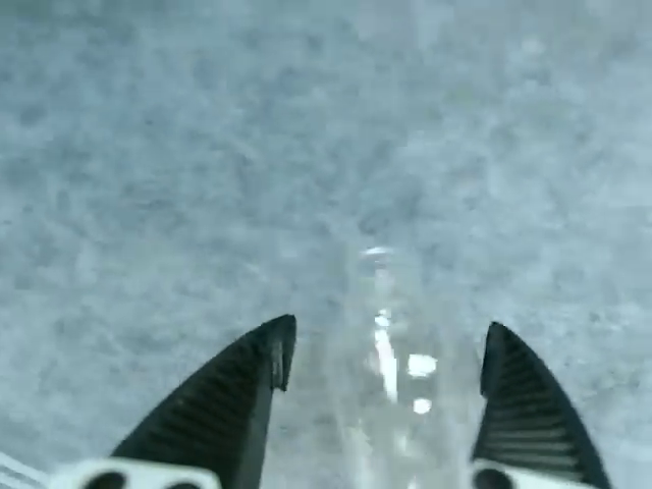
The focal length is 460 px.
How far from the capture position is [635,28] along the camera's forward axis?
0.342ft

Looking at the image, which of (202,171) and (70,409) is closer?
(202,171)

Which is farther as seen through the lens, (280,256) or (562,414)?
(280,256)

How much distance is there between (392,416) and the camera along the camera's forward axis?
162mm

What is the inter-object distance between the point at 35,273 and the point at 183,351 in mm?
52

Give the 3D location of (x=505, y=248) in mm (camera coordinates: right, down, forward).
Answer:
(48, 1, 130)

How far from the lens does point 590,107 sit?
113 millimetres

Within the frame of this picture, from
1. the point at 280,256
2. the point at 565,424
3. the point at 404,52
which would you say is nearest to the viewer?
the point at 565,424

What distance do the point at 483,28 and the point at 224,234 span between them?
0.086m

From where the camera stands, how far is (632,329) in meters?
0.140

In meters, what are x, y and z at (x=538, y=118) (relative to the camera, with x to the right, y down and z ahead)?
(0.050, -0.031, 0.114)

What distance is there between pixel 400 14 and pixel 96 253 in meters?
0.108

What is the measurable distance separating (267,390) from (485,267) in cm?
7.1

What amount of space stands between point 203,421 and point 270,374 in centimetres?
2.4

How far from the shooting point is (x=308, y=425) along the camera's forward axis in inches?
6.52

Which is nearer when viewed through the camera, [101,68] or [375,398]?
[101,68]

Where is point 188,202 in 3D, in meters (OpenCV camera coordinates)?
(-0.042, -0.012, 0.130)

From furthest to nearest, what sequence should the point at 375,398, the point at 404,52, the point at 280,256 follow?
the point at 375,398, the point at 280,256, the point at 404,52

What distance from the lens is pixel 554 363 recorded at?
14.7 cm

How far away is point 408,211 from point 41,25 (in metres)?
0.103

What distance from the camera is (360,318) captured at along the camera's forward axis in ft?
0.472

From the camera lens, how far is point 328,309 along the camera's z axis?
0.143 m

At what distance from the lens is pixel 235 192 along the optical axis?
0.418 ft
